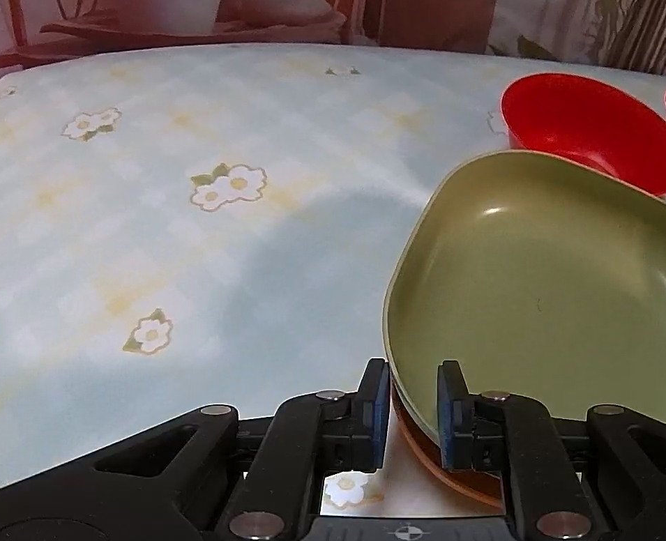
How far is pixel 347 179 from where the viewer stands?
0.312m

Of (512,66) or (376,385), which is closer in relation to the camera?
(376,385)

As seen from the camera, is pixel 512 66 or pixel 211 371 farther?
pixel 512 66

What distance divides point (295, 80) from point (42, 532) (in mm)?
376

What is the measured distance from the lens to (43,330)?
24.2 centimetres

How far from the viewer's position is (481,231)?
21.8cm

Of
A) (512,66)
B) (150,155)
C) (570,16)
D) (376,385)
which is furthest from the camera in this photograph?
(570,16)

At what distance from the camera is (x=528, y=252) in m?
0.217

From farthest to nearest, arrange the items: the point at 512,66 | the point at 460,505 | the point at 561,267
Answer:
the point at 512,66
the point at 561,267
the point at 460,505

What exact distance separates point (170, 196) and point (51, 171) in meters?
0.102

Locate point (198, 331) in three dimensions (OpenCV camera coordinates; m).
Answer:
(-0.065, 0.029, 0.245)

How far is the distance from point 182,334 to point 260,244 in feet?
0.218

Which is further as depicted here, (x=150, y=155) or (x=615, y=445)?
(x=150, y=155)

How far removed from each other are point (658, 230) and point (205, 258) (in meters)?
0.226

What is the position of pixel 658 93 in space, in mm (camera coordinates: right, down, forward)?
(301, -166, 399)

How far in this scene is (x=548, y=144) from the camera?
0.308 metres

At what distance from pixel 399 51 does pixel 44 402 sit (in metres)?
0.384

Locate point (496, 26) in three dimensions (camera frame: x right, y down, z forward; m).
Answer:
(0.164, -0.254, 0.482)

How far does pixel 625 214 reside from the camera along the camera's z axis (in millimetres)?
209

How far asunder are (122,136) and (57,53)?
0.958ft

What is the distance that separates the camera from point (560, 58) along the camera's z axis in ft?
1.633

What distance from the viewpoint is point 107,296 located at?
0.842 feet

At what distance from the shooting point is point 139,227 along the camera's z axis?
0.943ft
